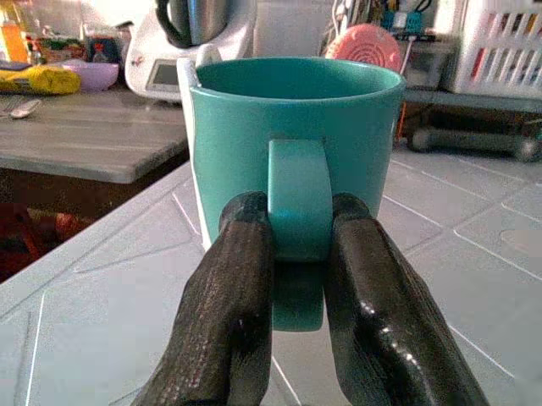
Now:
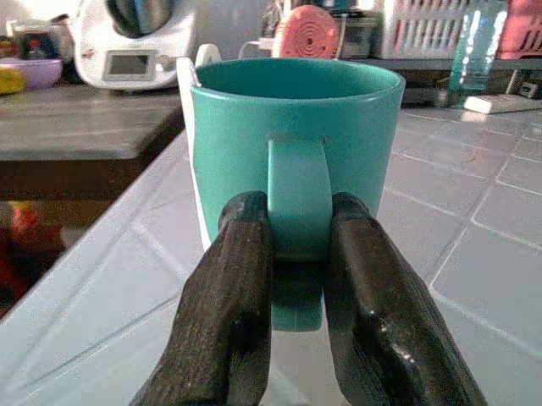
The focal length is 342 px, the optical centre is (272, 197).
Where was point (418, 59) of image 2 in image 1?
[502, 97]
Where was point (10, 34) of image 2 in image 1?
[81, 37]
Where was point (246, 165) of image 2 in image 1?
moved
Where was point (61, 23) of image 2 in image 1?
[125, 29]
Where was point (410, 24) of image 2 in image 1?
[495, 54]
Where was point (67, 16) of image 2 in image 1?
[132, 23]
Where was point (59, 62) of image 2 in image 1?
[117, 66]
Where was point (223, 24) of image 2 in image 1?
[281, 40]
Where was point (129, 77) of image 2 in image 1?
[173, 88]
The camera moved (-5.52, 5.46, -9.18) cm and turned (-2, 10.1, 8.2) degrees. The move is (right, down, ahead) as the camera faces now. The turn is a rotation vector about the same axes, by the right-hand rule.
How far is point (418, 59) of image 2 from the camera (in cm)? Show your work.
Same point in image 1: (502, 97)
Lens distortion: small
Corrected for the turn = (502, 97) rotated by (2, -10.1, -8.2) degrees = (410, 68)
Disparity in y = 68 − 59 = 9 px, too small to triangulate
Estimated depth ≈ 73.4 cm
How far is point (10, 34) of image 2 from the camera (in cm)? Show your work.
Same point in image 1: (81, 37)
Lens distortion: small
Corrected for the turn = (81, 37) rotated by (2, -10.1, -8.2) degrees = (-39, 37)
Disparity in x = -39 − 10 = -49 px
Pixels from centre = -39 − 272 = -311 px
Depth = (focal length × move right − pixels from centre × move ahead) / disparity = (342 × (-5.52) − (-311) × (-9.18)) / (-49) = (-1887.84 − 2854.98) / (-49) = -4742.82 / (-49) = 96.8 cm
